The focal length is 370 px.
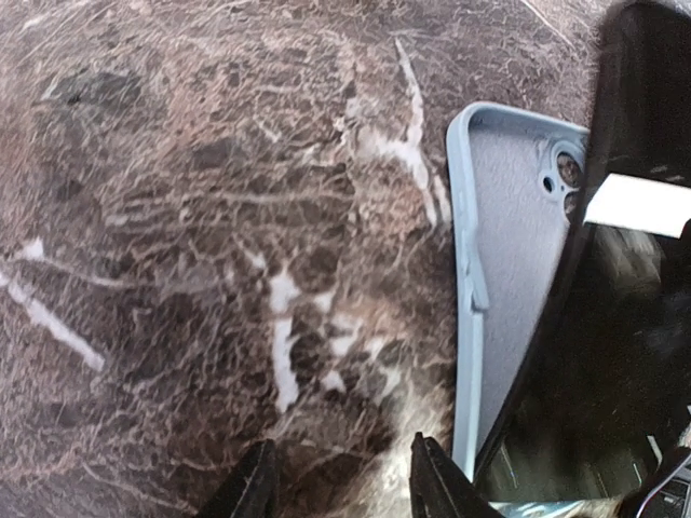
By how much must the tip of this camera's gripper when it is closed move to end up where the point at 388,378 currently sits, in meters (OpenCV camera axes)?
(0.013, -0.019, 0.013)

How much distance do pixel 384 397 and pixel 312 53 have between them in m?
0.112

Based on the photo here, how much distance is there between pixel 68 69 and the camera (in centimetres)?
9.2

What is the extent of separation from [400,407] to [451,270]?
1.78 inches

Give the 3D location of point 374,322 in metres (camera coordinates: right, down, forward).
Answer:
(0.011, 0.018, 0.106)

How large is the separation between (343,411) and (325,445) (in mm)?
12

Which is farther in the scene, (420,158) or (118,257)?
(420,158)

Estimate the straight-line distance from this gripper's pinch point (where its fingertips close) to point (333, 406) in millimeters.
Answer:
15

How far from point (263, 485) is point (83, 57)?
0.469ft

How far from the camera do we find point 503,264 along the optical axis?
0.115m

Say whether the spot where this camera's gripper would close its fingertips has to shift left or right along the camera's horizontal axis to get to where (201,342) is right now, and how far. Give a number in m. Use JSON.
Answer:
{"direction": "left", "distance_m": 0.039}

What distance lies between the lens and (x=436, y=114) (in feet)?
0.386

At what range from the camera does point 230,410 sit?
95 mm

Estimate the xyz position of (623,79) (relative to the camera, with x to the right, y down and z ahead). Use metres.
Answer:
(0.157, -0.099, 0.143)

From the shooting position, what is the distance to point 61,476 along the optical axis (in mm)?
80

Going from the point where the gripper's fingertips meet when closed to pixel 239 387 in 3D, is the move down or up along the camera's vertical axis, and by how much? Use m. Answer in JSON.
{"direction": "up", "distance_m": 0.019}

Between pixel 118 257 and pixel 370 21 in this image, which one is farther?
pixel 370 21

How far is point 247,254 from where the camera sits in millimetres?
100

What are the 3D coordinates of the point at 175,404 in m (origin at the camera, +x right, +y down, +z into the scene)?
(-0.045, 0.040, 0.092)

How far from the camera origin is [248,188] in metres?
0.102

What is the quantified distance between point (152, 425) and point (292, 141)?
0.093m

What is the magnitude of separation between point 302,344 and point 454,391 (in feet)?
0.167

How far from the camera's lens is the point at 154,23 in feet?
0.327

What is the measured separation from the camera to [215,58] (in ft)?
0.339
